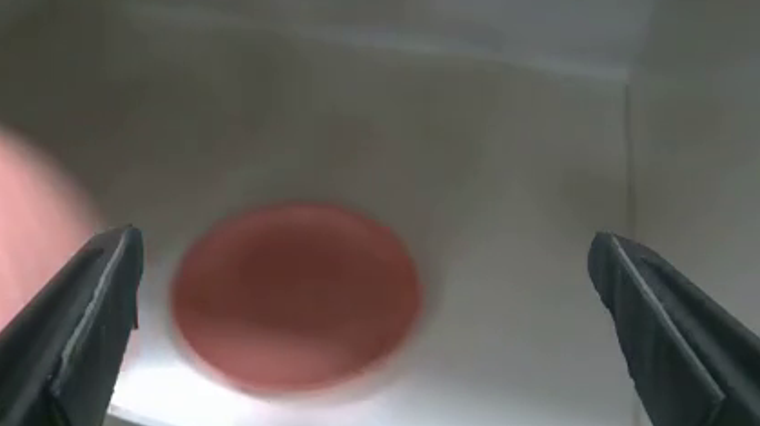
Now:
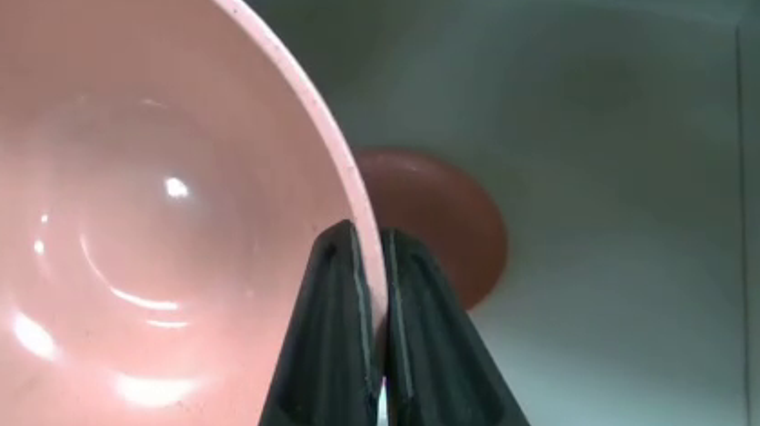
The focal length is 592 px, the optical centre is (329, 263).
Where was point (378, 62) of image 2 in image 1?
[299, 119]
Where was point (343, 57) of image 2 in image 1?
[266, 115]
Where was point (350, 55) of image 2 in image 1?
[273, 113]
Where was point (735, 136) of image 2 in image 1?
[624, 183]
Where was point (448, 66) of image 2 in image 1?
[366, 122]
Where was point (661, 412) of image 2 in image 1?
out of view
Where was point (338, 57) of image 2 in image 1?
[261, 115]
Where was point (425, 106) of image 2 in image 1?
[343, 160]
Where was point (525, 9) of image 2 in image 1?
[435, 68]
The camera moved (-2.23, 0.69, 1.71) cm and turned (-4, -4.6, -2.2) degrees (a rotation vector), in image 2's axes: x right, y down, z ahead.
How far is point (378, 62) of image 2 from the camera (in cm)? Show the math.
In image 1: (299, 119)
Lens distortion: small
With the camera's turn undone = (299, 119) rotated by (4, 4.6, 2.2) degrees = (353, 74)
Shift in x = 353 − 378 = -25 px
Pixels from centre = 353 − 329 = 24 px
Depth = (focal length × move right − pixels from centre × move ahead) / shift = (592 × (-2.23) − 24 × 1.71) / (-25) = (-1320.16 − 41.04) / (-25) = -1361.2 / (-25) = 54.4 cm
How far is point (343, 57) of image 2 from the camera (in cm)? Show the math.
In image 1: (266, 115)
Lens distortion: small
With the camera's turn undone = (266, 115) rotated by (4, 4.6, 2.2) degrees = (320, 70)
Shift in x = 320 − 343 = -23 px
Pixels from centre = 320 − 329 = -9 px
Depth = (focal length × move right − pixels from centre × move ahead) / shift = (592 × (-2.23) − (-9) × 1.71) / (-23) = (-1320.16 − (-15.39)) / (-23) = -1304.77 / (-23) = 56.7 cm
